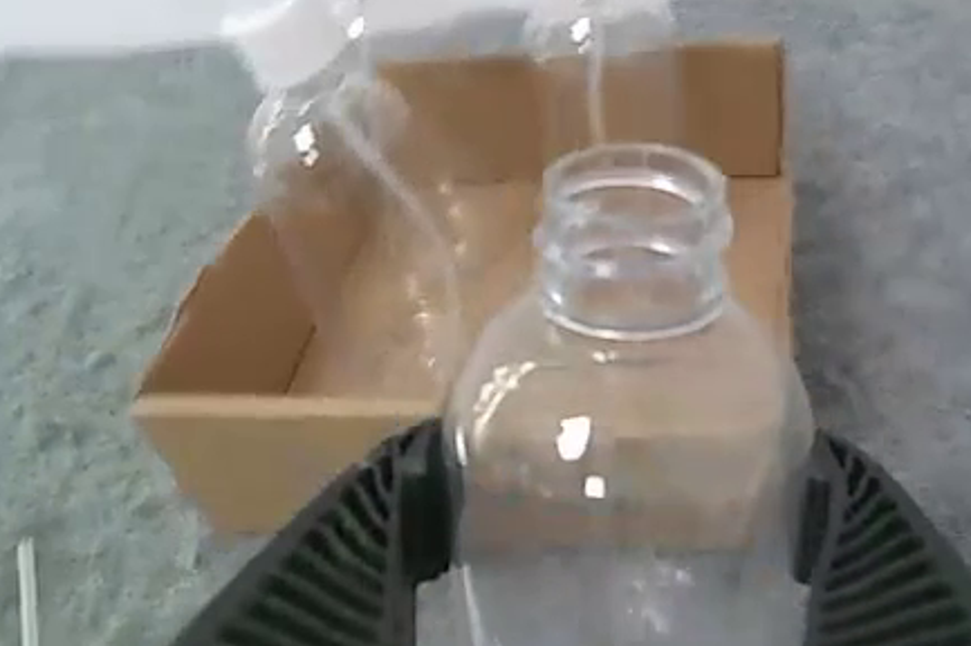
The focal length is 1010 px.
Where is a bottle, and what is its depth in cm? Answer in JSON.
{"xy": [631, 427], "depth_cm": 11.5}
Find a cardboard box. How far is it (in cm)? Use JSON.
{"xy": [252, 404], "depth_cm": 23.6}
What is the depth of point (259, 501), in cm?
25.6
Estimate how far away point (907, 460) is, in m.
0.266
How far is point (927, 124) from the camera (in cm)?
37.8
